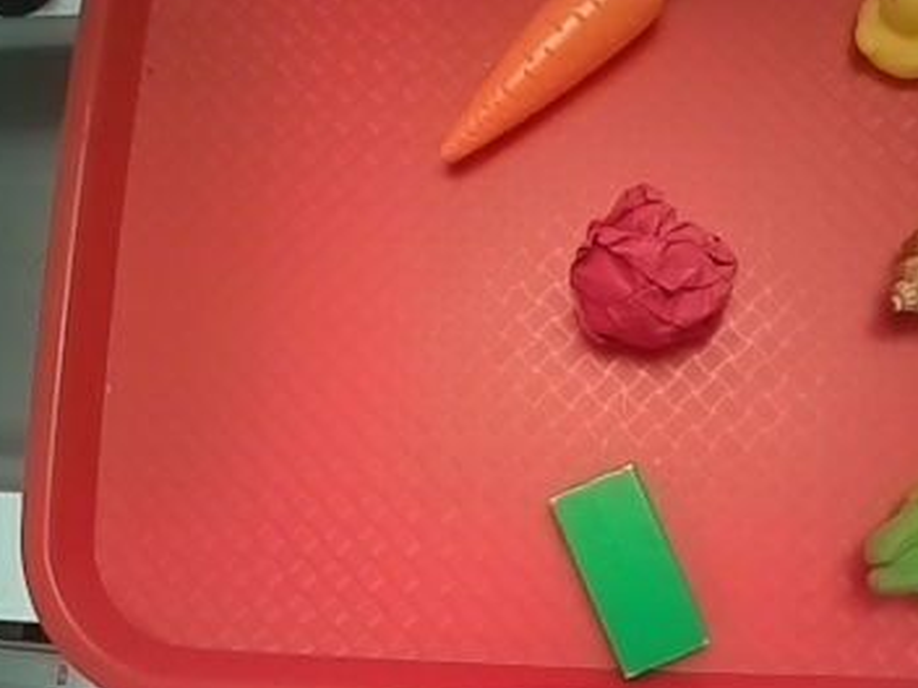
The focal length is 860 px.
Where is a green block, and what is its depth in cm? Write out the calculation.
Position in the image: (629, 572)
Edges: (589, 480), (671, 664)
Span in pixels = √((671 − 589)² + (664 − 480)²) = 201 px
Actual span ≈ 6.6 cm
Depth = focal length × actual span ÷ span in pixels = 860 × 6.6 ÷ 201 = 28.2 cm
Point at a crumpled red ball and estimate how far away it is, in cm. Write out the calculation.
Position in the image: (653, 269)
Edges: (602, 345), (690, 223)
Span in pixels = √((690 − 602)² + (345 − 223)²) = 150 px
Actual span ≈ 5.1 cm
Depth = focal length × actual span ÷ span in pixels = 860 × 5.1 ÷ 150 = 29.2 cm
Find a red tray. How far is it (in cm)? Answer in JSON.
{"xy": [296, 483], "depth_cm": 30.6}
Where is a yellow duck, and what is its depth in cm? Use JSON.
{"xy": [903, 27], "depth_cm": 30.2}
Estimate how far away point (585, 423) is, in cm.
30.5
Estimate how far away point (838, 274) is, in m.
0.307
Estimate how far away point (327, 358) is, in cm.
31.0
